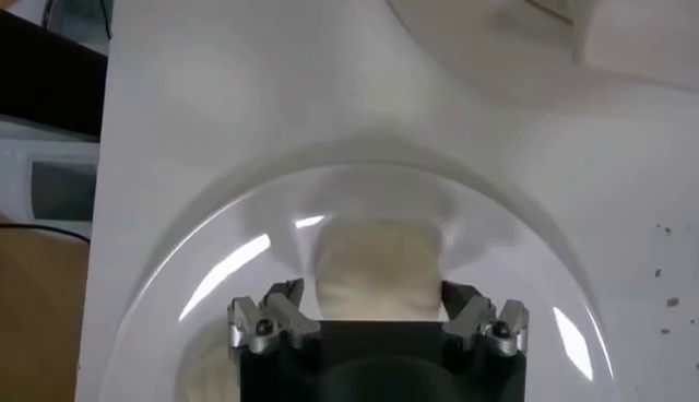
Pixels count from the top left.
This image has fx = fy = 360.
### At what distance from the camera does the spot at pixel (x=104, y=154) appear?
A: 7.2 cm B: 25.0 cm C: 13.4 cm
B: 25.0 cm

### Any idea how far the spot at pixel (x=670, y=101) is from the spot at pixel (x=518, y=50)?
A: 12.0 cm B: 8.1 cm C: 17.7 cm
A: 12.0 cm

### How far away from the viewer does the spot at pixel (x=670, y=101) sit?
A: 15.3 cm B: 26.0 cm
B: 26.0 cm

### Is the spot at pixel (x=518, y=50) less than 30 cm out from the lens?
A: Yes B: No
A: Yes

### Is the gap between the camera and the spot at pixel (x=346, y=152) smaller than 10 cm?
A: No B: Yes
A: No

